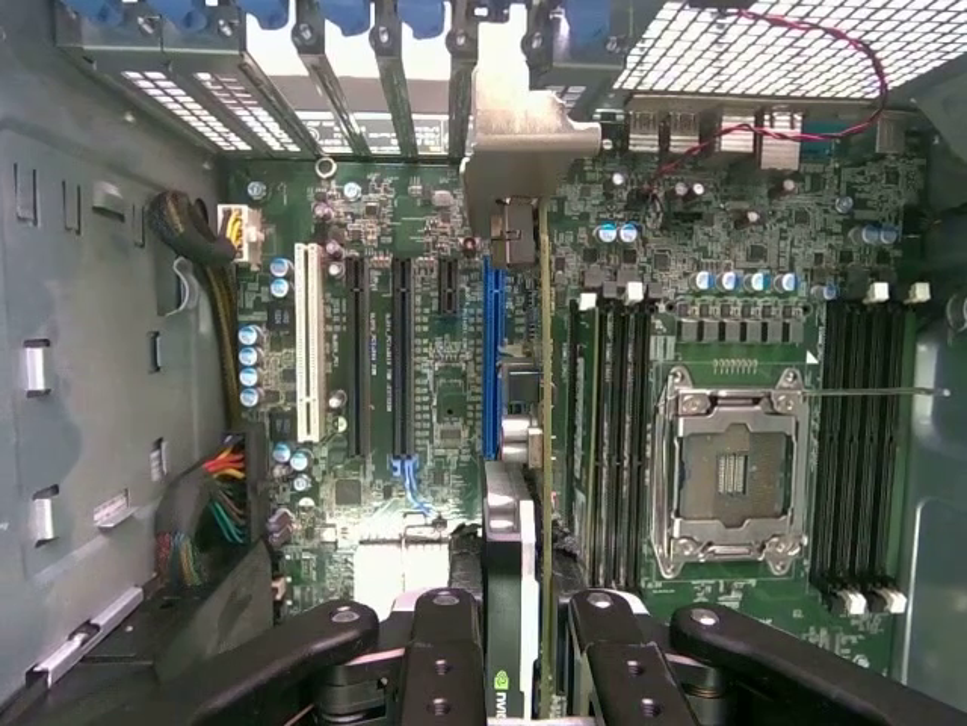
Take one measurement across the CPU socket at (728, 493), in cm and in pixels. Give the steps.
True size ≈ 8.4 cm
Edge pixels: (728, 559), (730, 388)
Size in the image = √((730 − 728)² + (559 − 388)²) = 171 px
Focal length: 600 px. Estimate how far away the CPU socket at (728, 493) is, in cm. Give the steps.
Distance = focal length × true size / size in the image = 600 × 8.4 / 171 = 29.5 cm
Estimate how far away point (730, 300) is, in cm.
27.8
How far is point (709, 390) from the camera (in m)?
0.278
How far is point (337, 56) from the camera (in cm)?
16.1
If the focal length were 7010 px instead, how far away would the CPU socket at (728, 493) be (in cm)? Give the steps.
Distance = focal length × true size / size in the image = 7010 × 8.4 / 171 = 344.4 cm
